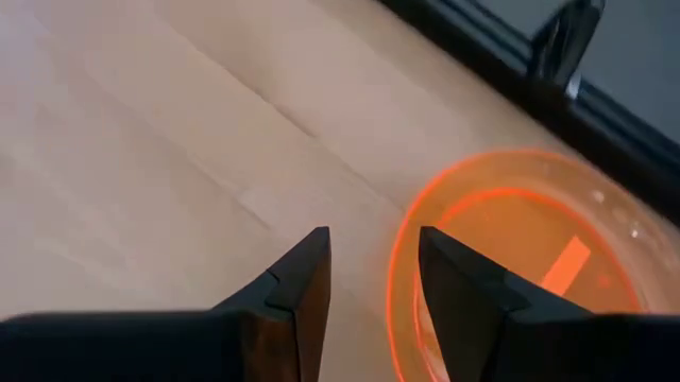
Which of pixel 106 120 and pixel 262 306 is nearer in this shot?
pixel 262 306

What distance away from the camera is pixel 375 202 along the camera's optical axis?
0.573 ft

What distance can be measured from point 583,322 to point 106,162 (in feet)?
0.583

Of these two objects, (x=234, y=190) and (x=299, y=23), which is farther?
(x=299, y=23)

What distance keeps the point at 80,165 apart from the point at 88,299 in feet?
0.194

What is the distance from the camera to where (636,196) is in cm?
21.0

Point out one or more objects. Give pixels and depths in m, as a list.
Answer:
- orange plate (520, 264): 0.179 m

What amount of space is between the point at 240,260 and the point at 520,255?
141 millimetres

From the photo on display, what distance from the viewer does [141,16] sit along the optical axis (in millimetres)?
183

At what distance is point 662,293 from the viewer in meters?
0.190

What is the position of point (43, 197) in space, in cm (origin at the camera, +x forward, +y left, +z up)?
(14.4, 12.5, -0.2)

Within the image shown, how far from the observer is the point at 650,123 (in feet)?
0.758

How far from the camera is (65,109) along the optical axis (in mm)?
158

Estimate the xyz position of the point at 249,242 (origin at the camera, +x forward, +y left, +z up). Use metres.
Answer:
(0.155, 0.041, -0.023)

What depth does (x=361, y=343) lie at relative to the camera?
0.151 metres

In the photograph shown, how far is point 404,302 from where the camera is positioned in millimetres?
160

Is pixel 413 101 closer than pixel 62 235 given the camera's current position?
No

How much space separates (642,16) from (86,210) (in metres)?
0.399
